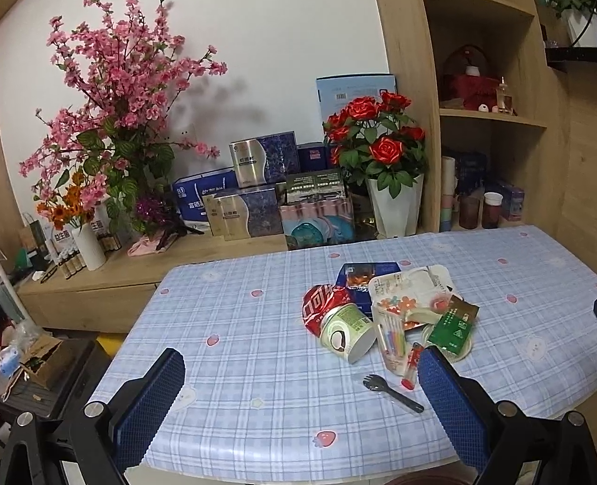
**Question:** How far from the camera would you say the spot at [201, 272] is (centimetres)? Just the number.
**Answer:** 76.2

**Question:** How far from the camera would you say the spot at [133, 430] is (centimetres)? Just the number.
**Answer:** 6.3

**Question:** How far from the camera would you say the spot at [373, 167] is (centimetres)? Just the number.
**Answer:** 69.1

